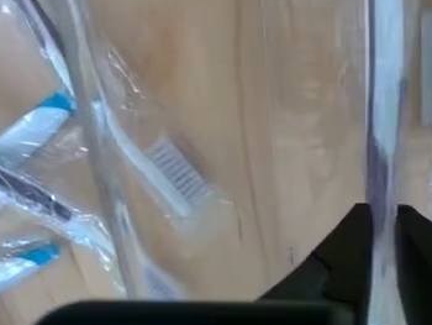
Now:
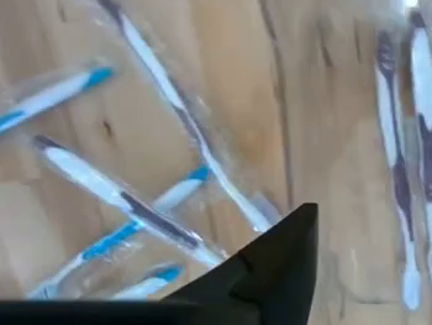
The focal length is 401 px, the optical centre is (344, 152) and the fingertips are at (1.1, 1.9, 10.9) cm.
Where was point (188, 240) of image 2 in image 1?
[57, 208]
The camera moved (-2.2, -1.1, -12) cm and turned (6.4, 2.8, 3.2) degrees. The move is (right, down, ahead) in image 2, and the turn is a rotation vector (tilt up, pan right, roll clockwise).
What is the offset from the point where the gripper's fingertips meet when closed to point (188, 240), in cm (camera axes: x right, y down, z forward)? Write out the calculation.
Match in image 1: (57, 208)
Lens distortion: small
Corrected for the turn = (57, 208) rotated by (-6.4, -2.8, -3.2) degrees = (24, 275)
Shift in x = 24 - 188 = -164 px
Pixels from centre = 24 - 344 = -320 px
Depth = (focal length · move right - pixels from centre · move ahead) / shift = (401 · (-2.2) - (-320) · (-12)) / (-164) = (-882.2 - 3840) / (-164) = -4722.2 / (-164) = 28.8 cm
Right of the camera = (x - centre x) · depth / focal length = (188 - 344) · 28.8 / 401 = -11.2 cm
Down from the camera = (y - centre y) · depth / focal length = (240 - 152) · 28.8 / 401 = 6.3 cm
From the fingertips = (right, down, depth) - fingertips = (-11.2, 6.3, 28.8) - (1.1, 1.9, 10.9) = (-12.3, 4.4, 17.9) cm
Would the fingertips close on that exact spot? no
